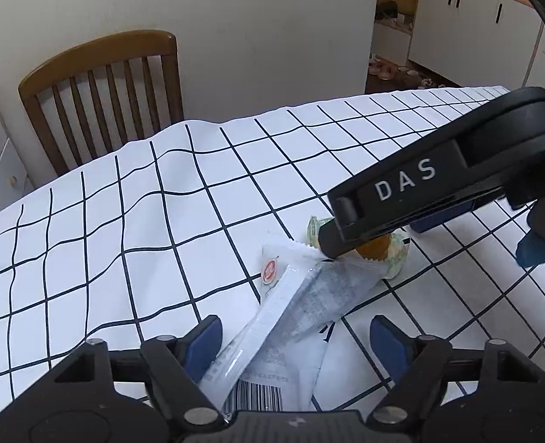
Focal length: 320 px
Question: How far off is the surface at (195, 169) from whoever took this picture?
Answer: approximately 0.268 m

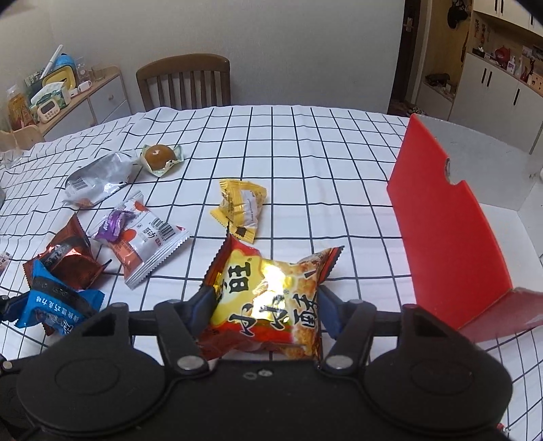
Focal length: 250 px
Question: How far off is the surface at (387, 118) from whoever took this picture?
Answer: approximately 0.437 m

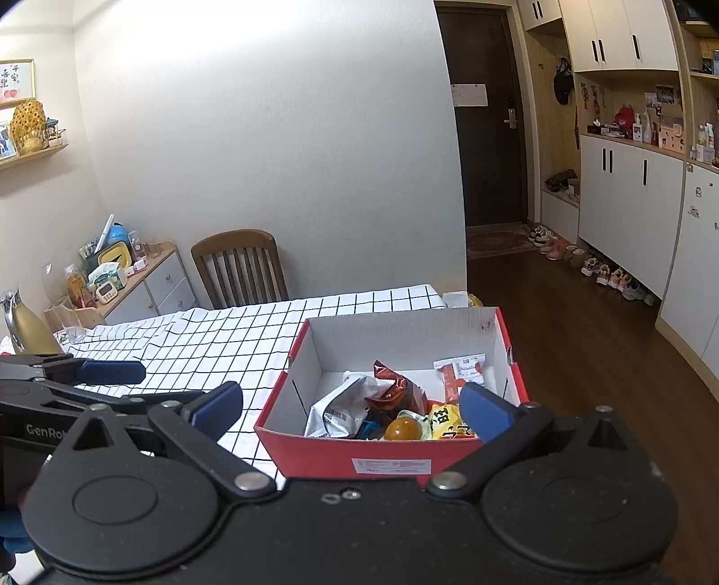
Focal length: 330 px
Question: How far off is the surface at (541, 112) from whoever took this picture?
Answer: approximately 2.165 m

